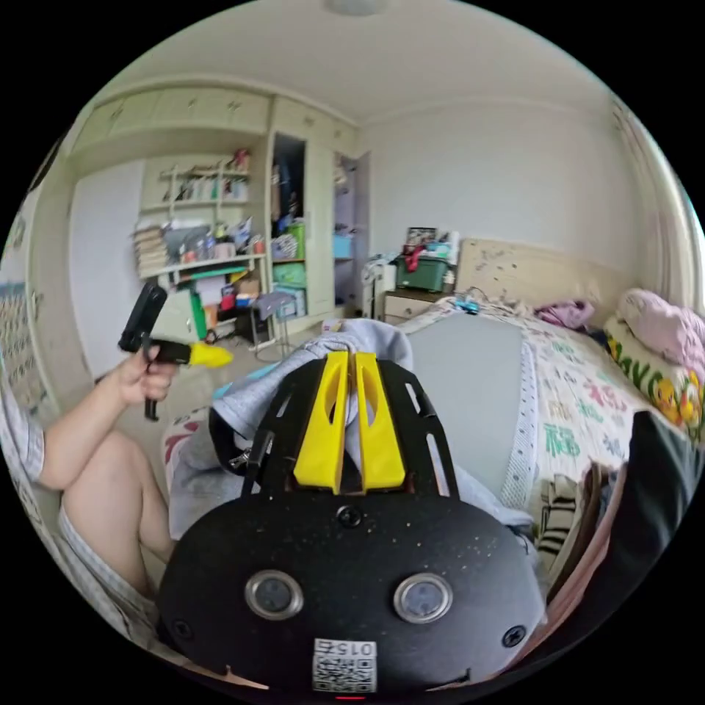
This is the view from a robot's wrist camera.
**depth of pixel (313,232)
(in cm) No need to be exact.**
264 centimetres

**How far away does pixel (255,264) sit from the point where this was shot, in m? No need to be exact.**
2.39 metres

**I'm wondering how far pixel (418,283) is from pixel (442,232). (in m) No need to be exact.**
0.87 metres

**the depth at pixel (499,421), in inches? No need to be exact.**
17 inches

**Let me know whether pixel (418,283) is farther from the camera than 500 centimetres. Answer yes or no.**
no

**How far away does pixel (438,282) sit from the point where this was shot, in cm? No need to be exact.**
233 centimetres

